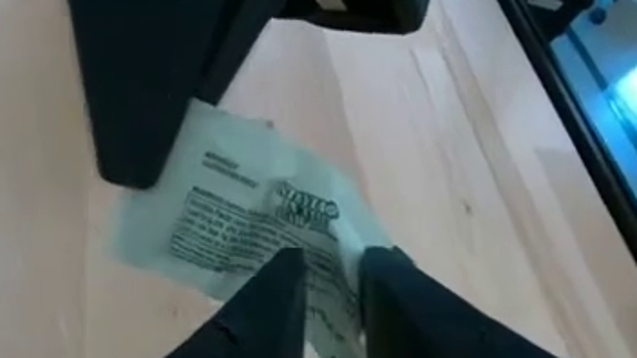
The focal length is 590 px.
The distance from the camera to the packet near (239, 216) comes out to 110 millimeters.
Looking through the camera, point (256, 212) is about 110 millimeters away.
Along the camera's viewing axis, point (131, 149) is 106 millimeters out.
